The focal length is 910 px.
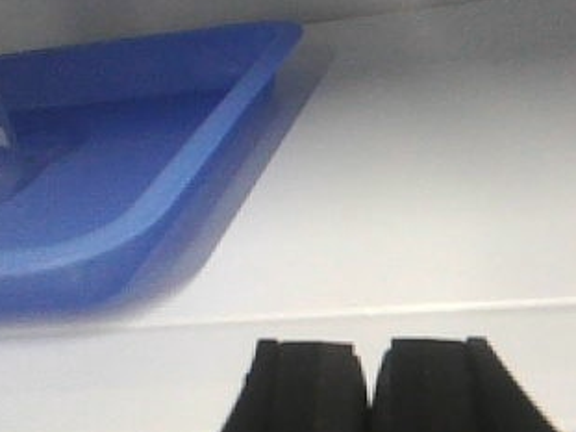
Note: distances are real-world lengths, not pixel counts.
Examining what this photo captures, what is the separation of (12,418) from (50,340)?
34 millimetres

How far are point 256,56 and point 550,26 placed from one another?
0.523 ft

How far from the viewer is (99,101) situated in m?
0.516

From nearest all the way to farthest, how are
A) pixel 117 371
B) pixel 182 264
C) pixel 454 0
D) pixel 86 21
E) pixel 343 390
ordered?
pixel 343 390 < pixel 117 371 < pixel 182 264 < pixel 454 0 < pixel 86 21

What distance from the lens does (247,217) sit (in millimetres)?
344

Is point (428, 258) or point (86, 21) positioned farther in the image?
point (86, 21)

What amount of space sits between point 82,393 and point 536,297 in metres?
0.131

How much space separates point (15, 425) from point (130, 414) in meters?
0.034

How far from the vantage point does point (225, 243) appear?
0.330 meters

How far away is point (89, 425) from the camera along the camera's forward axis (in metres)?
0.257

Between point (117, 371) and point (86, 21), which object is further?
point (86, 21)

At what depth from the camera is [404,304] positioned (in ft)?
0.882

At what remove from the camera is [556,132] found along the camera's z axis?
1.143 feet

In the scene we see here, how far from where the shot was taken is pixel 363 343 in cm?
25.8

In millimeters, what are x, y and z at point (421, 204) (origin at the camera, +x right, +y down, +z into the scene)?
(47, -4, 320)

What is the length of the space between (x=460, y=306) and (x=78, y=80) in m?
0.329

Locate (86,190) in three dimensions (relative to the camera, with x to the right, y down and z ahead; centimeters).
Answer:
(-8.5, -1.1, 39.5)

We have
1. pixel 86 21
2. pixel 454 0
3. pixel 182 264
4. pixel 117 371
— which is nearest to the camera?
pixel 117 371

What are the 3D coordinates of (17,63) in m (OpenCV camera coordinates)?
(-0.155, -0.088, 0.540)

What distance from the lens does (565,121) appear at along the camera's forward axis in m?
0.356

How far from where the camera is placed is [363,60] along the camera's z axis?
0.496 m

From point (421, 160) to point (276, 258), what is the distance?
0.079m

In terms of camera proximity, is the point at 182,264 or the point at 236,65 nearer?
the point at 182,264
